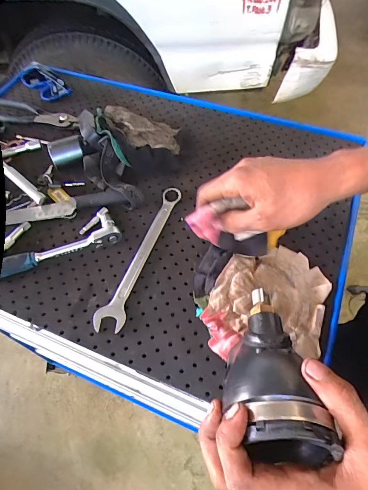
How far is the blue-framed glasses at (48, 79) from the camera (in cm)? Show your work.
Opposite edges: (26, 67), (63, 98)
Real size across the view ≈ 9.4 cm
Size in the image = √((63 − 26)² + (98 − 67)²) = 48 px
Focal length ≈ 330 px
Depth = focal length × real size / size in the image = 330 × 9.4 / 48 = 64.6 cm
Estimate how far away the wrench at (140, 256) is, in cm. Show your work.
Opposite edges: (179, 189), (97, 332)
Real size across the view ≈ 22.1 cm
Size in the image = √((179 − 97)² + (332 − 189)²) = 165 px
Depth = focal length × real size / size in the image = 330 × 22.1 / 165 = 44.2 cm
